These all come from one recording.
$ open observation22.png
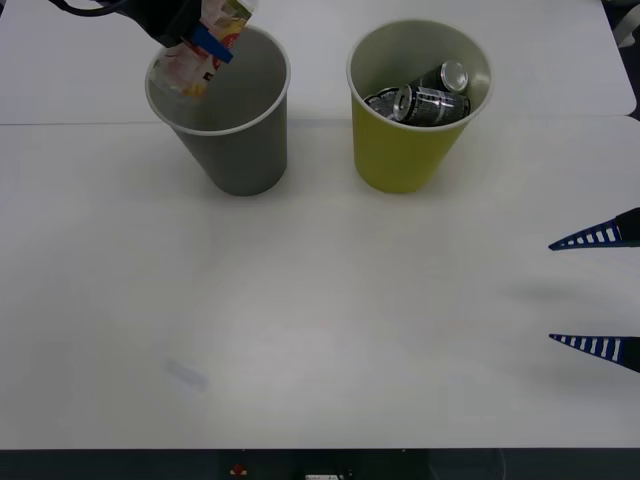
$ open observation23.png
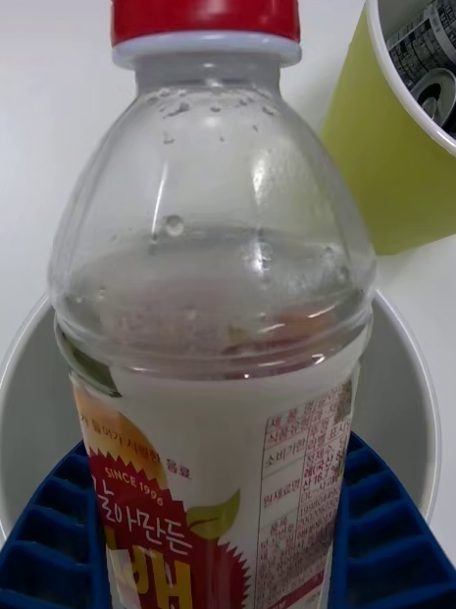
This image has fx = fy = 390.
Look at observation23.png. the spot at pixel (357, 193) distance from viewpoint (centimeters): 31.1
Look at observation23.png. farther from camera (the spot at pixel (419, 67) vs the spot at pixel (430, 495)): spot at pixel (419, 67)
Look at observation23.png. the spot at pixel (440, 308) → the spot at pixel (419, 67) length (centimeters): 24.1
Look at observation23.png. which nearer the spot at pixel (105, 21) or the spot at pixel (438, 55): spot at pixel (438, 55)
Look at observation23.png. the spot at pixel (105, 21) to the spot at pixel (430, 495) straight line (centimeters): 52.0
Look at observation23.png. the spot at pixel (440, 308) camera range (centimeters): 42.2
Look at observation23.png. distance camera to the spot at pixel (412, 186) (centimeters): 25.2
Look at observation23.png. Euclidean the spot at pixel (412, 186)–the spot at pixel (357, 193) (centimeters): 6.3
